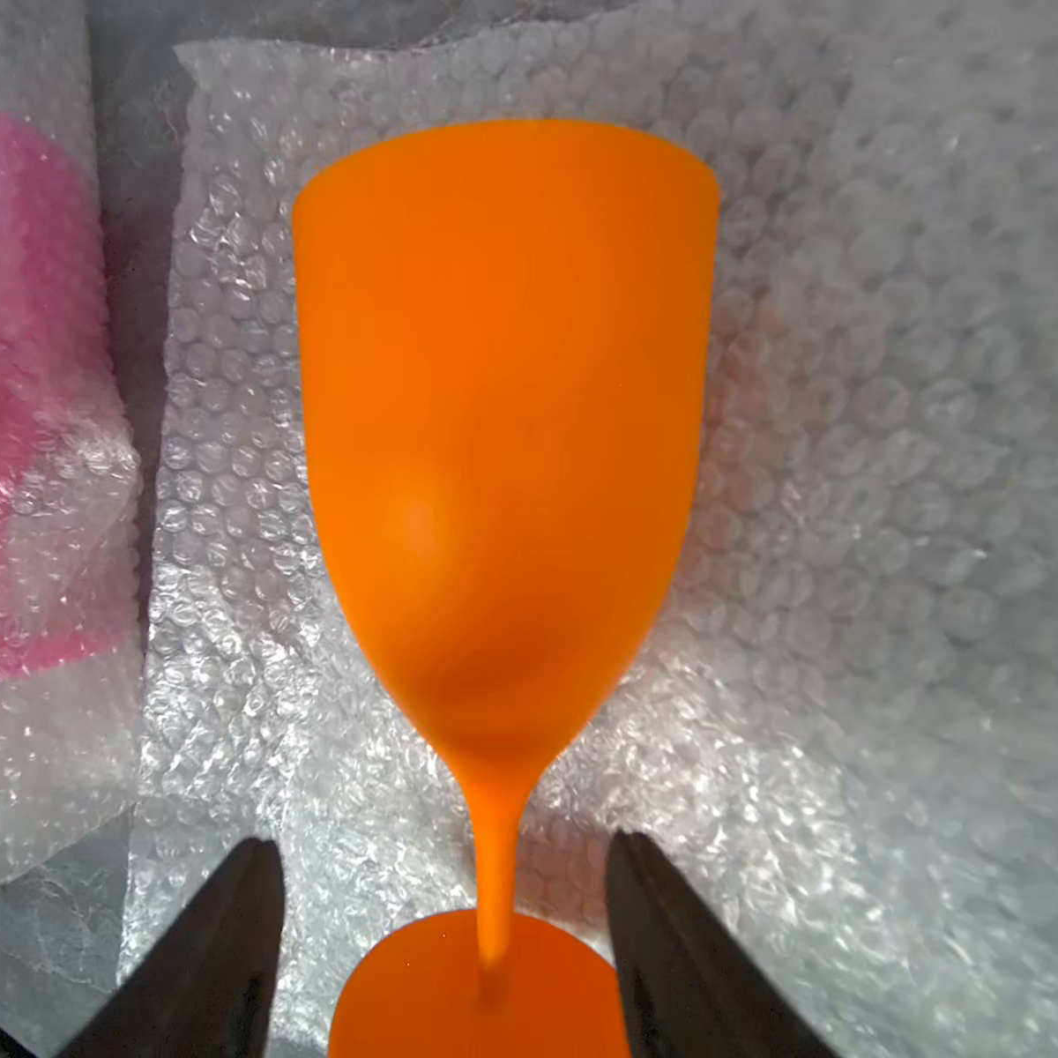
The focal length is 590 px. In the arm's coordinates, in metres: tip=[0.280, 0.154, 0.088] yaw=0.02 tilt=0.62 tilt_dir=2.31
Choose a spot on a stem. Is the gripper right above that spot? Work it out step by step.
Stem: at (494, 871)
Spot straight below the gripper: (483, 824)
Gap right in the picture ~ 0.002 m
Gap up in the picture ~ -0.009 m
Picture right, in the arm's axes = (cos(yaw), sin(yaw)) = (cos(0.02), sin(0.02)) = (1.000, 0.020)
Picture up, in the arm's axes = (-sin(yaw), cos(yaw)) = (-0.020, 1.000)
Move = gap right * picture right + gap up * picture up = 0.002 * (1.000, 0.020) + (-0.009) * (-0.020, 1.000) = (0.002, -0.009) m
Goal = tip + move = (0.280, 0.154) + (0.002, -0.009) = (0.282, 0.145) m
Distance to move = sqrt(0.002**2 + (-0.009)**2) = 0.009 m
Lined up (within 0.02 m)? 0.009 < 0.02, so yes
